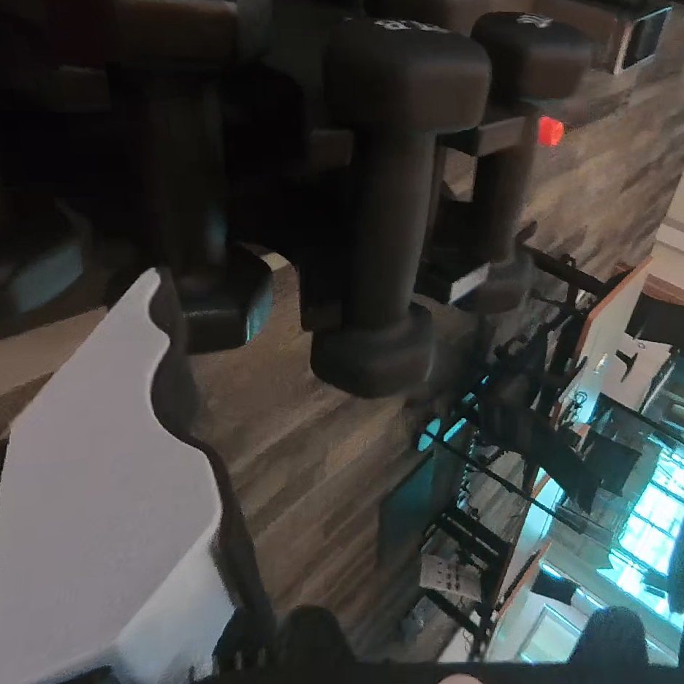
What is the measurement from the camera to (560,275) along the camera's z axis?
2.713 metres

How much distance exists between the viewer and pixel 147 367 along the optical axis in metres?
0.105

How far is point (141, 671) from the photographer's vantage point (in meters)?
0.068

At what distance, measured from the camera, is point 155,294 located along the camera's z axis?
126 millimetres

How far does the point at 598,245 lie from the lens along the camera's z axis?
4221 mm

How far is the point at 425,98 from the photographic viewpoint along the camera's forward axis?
0.174 metres

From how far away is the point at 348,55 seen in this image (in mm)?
177
